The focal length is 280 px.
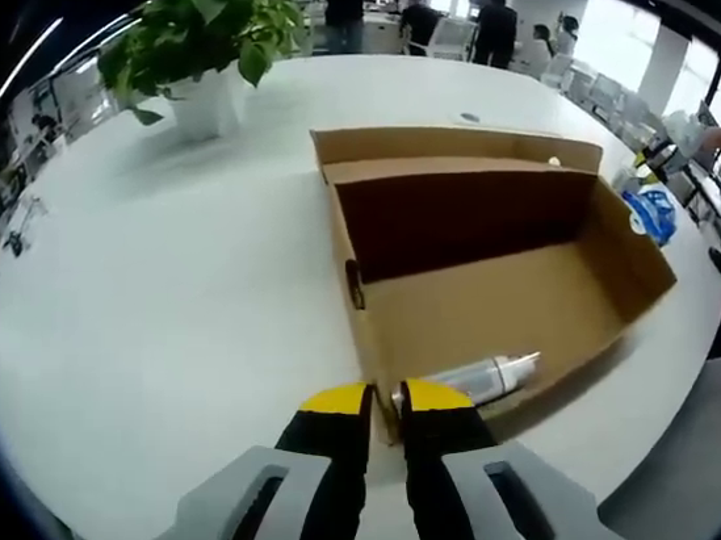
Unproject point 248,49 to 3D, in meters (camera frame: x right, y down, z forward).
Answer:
(-0.154, -0.280, 0.253)

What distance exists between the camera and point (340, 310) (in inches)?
8.75

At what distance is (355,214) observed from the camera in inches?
7.75

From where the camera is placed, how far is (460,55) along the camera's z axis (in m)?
1.954

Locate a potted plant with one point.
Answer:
[208, 38]

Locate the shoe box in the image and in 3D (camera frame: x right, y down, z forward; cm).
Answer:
[497, 276], at (12.7, 0.7, 23.8)

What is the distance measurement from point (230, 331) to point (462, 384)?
18.1 centimetres

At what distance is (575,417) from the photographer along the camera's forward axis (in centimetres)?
15.7

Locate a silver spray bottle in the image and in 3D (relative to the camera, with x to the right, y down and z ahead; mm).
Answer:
(476, 377), at (73, 70, 158)

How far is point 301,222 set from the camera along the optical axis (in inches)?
10.95

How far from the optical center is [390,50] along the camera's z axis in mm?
2245

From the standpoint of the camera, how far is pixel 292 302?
0.226m

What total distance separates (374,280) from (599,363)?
235 mm

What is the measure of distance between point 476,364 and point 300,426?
133 mm

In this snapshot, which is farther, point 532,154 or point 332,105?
point 332,105

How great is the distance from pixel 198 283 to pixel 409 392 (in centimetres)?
22.4

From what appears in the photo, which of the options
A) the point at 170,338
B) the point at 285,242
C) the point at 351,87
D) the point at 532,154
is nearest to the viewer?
the point at 170,338

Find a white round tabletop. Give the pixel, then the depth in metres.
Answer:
(154, 288), 0.229 metres

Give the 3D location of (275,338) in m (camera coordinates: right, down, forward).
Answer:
(-0.068, 0.054, 0.207)

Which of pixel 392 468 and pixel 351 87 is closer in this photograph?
pixel 392 468

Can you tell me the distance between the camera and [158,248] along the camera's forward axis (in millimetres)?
258
